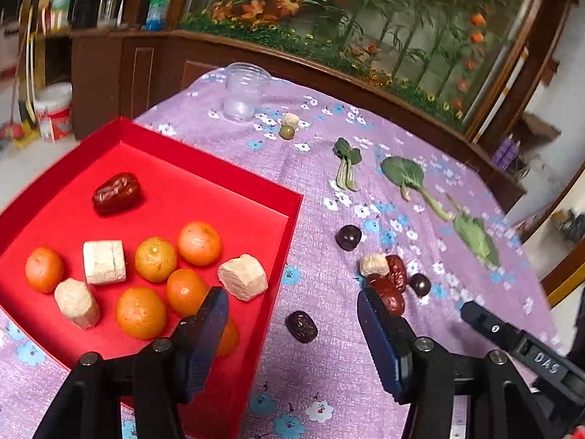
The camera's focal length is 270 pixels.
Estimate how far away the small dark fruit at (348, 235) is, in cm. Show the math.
True span ≈ 2.9 cm
Edge pixels: (341, 248), (356, 225)
Span in pixels = √((356 − 341)² + (248 − 225)²) = 27 px
Distance = focal length × true span / span in pixels = 270 × 2.9 / 27 = 29.0 cm
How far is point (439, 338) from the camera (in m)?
0.24
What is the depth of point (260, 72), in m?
0.39
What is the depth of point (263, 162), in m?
0.35
